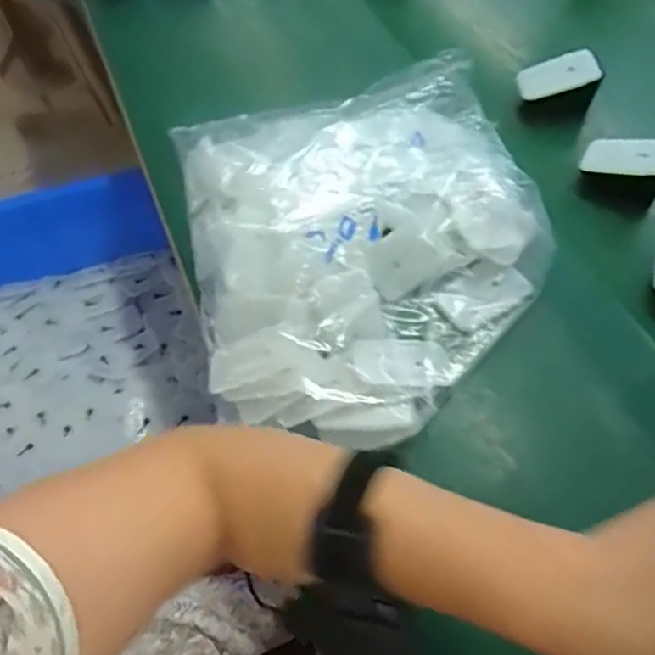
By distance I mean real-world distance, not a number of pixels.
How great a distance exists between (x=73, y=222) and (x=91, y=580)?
0.591 metres

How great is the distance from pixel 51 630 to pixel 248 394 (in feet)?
0.711

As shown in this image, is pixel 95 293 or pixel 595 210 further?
pixel 95 293

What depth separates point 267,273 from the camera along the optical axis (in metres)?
0.425

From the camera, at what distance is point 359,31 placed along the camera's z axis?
0.773 meters

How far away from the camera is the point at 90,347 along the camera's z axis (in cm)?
73.5

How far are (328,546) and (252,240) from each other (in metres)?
0.238

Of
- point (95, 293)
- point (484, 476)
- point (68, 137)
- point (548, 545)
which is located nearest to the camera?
point (548, 545)

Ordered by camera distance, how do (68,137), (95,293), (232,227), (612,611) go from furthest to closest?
(68,137) > (95,293) > (232,227) > (612,611)

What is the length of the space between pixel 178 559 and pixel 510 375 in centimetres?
25.6

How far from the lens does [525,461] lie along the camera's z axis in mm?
397

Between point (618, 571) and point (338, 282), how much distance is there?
249mm

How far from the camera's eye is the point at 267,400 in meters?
0.407

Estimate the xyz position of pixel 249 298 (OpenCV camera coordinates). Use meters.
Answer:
(-0.057, -0.021, 0.431)

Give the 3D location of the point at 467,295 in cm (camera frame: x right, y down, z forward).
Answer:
(10.6, -2.4, 44.6)

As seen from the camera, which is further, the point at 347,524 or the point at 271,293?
the point at 271,293

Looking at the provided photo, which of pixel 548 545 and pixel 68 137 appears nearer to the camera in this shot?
pixel 548 545

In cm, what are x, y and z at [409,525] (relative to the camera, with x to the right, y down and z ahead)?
(3.8, 9.2, 27.2)

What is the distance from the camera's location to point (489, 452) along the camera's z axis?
1.312ft

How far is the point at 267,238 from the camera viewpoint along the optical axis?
430mm

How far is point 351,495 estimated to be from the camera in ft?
0.925

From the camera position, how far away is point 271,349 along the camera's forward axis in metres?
0.410

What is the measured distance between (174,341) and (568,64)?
51.4 cm
